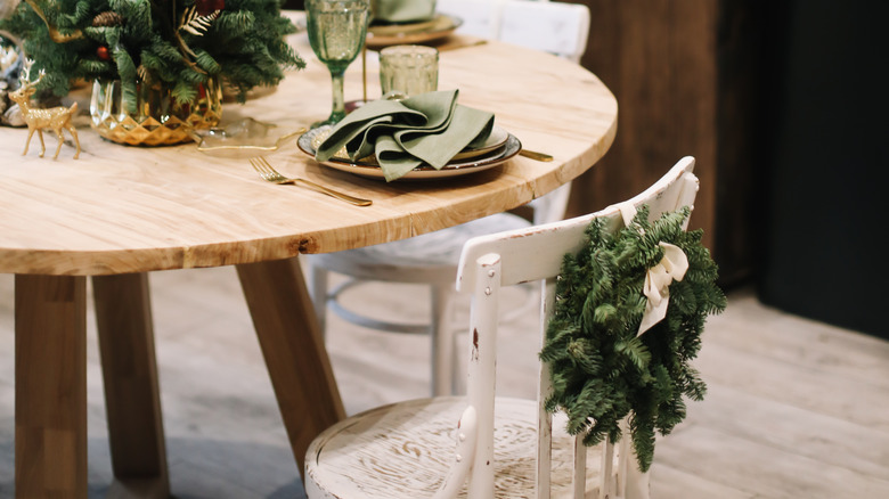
Tell me how wide the gold ornament on table near 42,115 is. Write numbers in words. -> Seven centimetres
How long would the gold ornament on table near 42,115 be if I held it up to a ruler? Write numbers in words. -> Fourteen centimetres
Before I go further, how long is the cream ribbon bow? Write numbers in words. -> Thirteen centimetres
Guess the length of the folded green napkin near 408,131. Write numbers in words. -> Twenty-three centimetres
